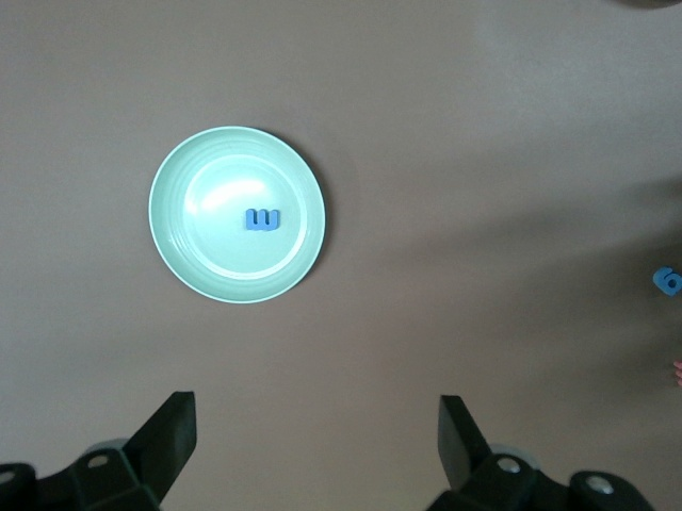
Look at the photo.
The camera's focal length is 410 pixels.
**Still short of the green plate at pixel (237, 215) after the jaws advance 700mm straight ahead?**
no

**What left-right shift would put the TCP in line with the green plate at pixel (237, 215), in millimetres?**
left 116mm

